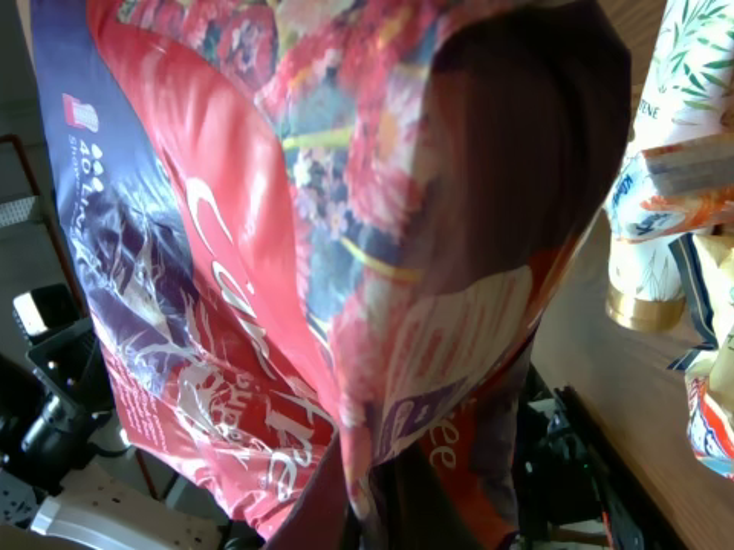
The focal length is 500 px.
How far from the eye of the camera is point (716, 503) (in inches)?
13.40

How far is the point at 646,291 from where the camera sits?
1.008ft

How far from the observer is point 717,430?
20.1 cm

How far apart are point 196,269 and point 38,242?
413.3 cm

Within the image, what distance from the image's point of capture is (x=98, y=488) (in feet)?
1.67

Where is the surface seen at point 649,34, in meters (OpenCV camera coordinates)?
(0.189, -0.161, 0.325)

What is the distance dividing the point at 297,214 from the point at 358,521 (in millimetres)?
44

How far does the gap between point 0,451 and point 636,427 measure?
597mm

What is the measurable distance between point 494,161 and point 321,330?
3.2 cm

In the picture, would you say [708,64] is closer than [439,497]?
No

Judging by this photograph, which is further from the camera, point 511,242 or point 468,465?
point 468,465

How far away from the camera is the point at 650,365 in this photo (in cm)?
40.3

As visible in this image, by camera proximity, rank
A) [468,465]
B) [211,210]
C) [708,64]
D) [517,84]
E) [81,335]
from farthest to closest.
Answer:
1. [81,335]
2. [708,64]
3. [468,465]
4. [211,210]
5. [517,84]

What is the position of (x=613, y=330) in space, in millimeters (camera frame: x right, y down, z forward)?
(235, 53, 465)

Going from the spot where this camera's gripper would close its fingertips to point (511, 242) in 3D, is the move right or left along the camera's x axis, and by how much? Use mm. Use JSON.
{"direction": "right", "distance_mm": 18}

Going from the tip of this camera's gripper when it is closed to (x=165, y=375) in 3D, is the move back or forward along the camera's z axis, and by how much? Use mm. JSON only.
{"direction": "forward", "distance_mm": 29}

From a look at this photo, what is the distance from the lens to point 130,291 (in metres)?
0.12

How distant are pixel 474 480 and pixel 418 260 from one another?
71 mm

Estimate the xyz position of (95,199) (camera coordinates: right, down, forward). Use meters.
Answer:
(-0.059, -0.017, 0.108)

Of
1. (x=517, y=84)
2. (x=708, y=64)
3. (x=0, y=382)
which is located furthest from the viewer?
(x=0, y=382)

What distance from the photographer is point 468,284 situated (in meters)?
0.07

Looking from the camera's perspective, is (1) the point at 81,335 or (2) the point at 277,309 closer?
(2) the point at 277,309

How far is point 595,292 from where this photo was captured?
498mm

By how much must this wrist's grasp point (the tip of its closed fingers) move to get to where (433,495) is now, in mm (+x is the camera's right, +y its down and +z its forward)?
(8, -5, -29)

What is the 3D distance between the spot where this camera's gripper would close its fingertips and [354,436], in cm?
2.9

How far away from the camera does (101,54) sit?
93 mm
